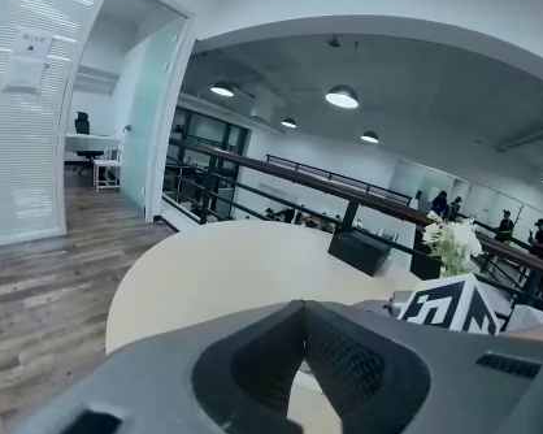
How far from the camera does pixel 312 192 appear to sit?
6115 mm

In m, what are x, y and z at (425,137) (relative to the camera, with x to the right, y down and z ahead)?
(4.423, -2.328, 4.383)

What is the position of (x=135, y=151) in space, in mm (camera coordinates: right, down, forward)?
(-1717, -788, 2189)

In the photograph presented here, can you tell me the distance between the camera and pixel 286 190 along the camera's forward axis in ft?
21.822

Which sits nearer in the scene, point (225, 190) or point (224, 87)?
point (224, 87)

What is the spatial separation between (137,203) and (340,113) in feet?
18.958

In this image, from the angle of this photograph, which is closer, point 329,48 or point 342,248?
point 342,248

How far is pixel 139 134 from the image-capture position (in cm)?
209.3

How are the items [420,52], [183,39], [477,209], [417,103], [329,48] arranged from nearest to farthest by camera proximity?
[183,39]
[420,52]
[329,48]
[417,103]
[477,209]

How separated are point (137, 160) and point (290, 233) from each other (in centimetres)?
231.7

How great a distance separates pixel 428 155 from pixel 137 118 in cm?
678.4

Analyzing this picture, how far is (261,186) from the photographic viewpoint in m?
7.183

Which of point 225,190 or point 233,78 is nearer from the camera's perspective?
point 233,78

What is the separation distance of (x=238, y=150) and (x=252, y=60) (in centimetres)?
310.6

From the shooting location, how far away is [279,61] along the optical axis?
3826 millimetres

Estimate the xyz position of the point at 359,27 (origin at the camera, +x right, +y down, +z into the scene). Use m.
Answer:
(0.572, -1.343, 0.948)

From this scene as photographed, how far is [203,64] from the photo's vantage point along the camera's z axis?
405.4 centimetres

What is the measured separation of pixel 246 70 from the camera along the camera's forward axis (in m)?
4.597

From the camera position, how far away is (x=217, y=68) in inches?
168.59

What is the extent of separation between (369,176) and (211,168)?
5557 mm

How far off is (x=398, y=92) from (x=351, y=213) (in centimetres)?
434.6

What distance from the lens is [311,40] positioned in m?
2.742

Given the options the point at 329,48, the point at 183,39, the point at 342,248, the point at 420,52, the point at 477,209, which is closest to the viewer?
the point at 342,248
